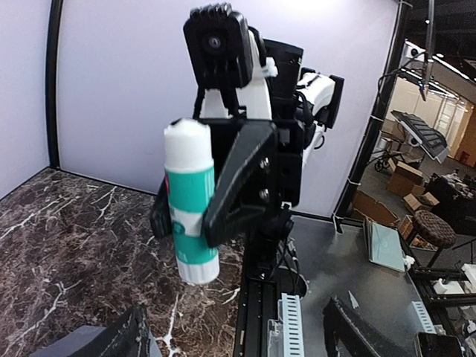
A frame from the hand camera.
How do I reposition the tool tip sideways and up or down so it's aimed at the glue stick at column 189, row 160, in mm? Return JSON. Use signs: + is right and up.
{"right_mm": -20, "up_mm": 51}
Tool tip moves 20mm along its heading. Still short of the glue stick at column 189, row 160 afterwards? Return JSON.
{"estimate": true}
